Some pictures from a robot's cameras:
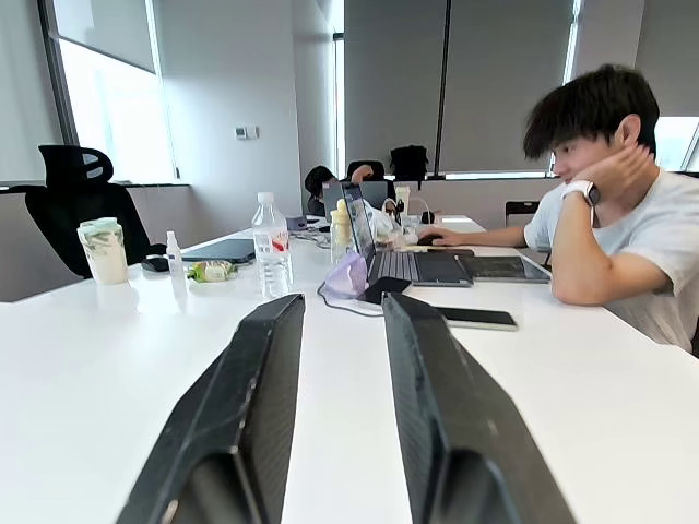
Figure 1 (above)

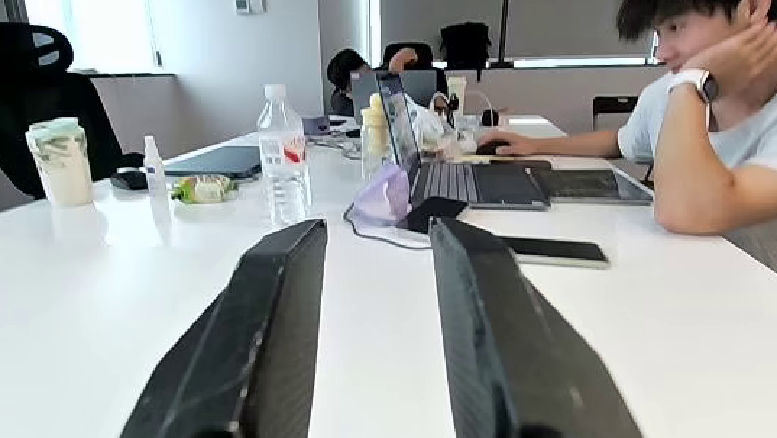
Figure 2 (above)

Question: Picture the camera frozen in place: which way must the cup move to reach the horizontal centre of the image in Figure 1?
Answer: right

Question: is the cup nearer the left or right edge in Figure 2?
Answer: left

